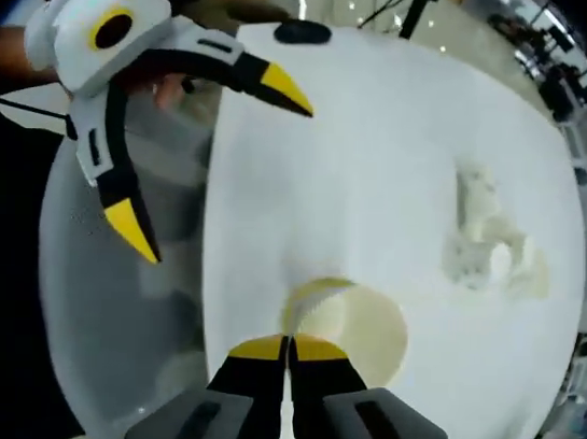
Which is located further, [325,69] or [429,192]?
[325,69]

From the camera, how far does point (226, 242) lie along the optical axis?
247mm

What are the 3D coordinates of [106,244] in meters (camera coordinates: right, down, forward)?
(-0.200, 0.023, 0.183)

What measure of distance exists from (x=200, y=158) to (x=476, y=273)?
0.36m

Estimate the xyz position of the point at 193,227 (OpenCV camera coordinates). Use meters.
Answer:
(-0.121, 0.009, 0.258)

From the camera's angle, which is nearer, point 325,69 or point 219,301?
point 219,301

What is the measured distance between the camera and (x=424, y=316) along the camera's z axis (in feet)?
0.78

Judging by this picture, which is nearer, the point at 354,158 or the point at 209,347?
the point at 209,347

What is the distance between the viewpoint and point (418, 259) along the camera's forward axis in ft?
0.82

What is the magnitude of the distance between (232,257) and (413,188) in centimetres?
23.8

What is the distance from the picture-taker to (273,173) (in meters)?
0.26

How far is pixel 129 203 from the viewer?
0.11m

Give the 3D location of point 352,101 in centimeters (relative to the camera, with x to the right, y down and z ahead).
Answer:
(8.5, -16.9, 28.7)

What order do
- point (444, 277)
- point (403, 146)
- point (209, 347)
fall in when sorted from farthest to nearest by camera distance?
point (403, 146) > point (444, 277) > point (209, 347)

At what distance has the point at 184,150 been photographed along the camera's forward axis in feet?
0.88

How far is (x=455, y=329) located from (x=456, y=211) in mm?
167

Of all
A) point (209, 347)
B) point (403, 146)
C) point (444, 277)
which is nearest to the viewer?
point (209, 347)

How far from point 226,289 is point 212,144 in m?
0.18

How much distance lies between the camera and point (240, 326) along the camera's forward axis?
23.0 cm

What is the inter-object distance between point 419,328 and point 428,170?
0.21 m

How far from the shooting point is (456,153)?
281 millimetres

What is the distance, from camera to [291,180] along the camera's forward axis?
0.26m

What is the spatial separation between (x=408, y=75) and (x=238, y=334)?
47.4cm
